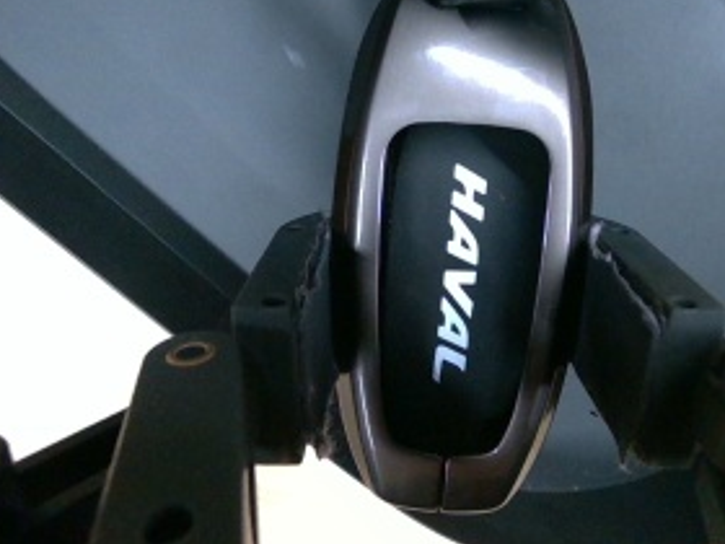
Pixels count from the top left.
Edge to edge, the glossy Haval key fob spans 1.4in.
